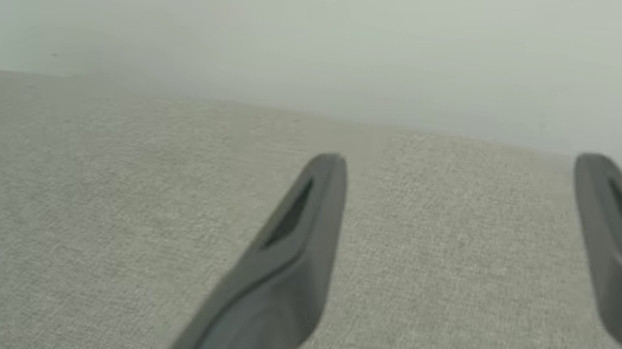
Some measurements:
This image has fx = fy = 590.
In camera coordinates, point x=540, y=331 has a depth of 10.2 in.
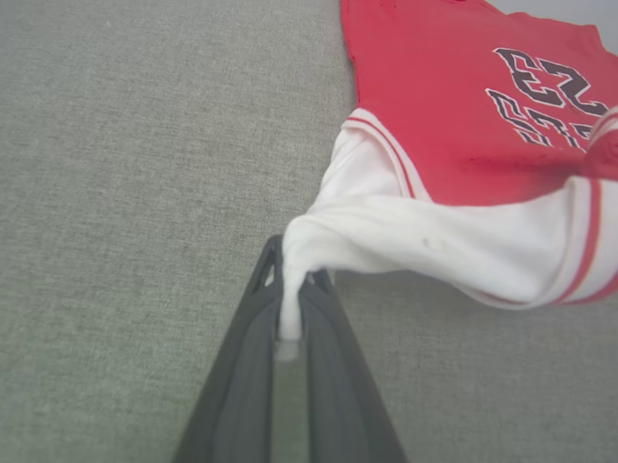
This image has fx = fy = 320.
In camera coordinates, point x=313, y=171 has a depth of 6.2 in.
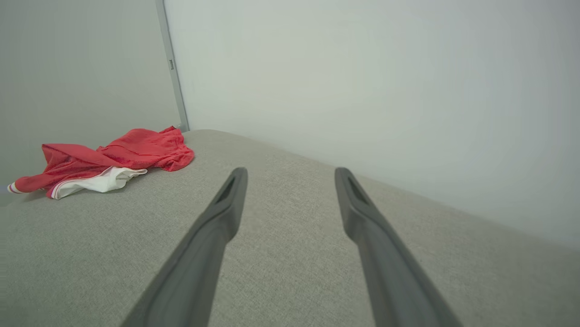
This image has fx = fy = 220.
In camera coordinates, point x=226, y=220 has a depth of 3.2 in.
